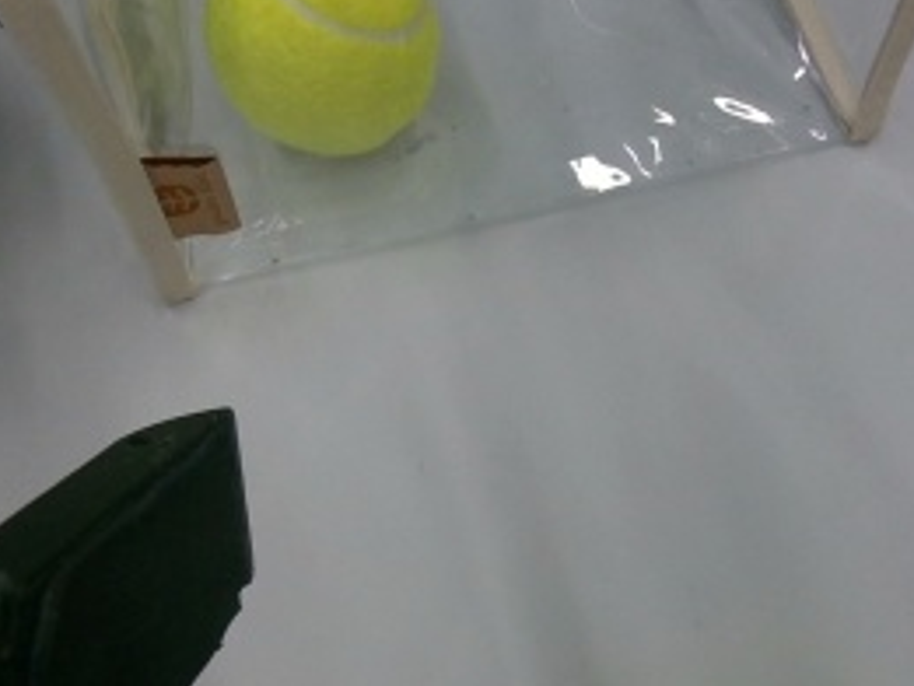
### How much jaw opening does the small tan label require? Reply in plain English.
About 0.018 m.

